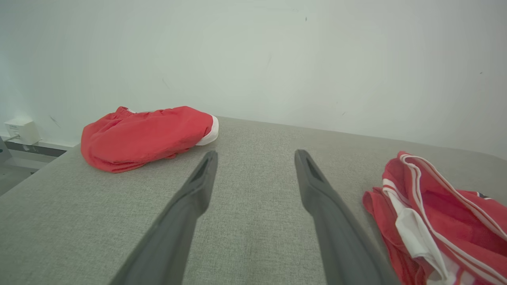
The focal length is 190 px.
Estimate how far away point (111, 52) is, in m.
0.57
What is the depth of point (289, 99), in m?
0.62
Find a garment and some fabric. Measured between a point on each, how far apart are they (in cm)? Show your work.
Garment: pixel (449, 225), depth ≈ 18.9 cm
Fabric: pixel (131, 139), depth ≈ 27.1 cm
Difference across the image ≈ 39.0 cm
Depth difference = 27.1 − 18.9 = 8.2 cm
Total distance = √(difference across the image² + depth difference²) = √(39.0² + 8.2²) = 39.9 cm
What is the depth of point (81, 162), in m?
0.28
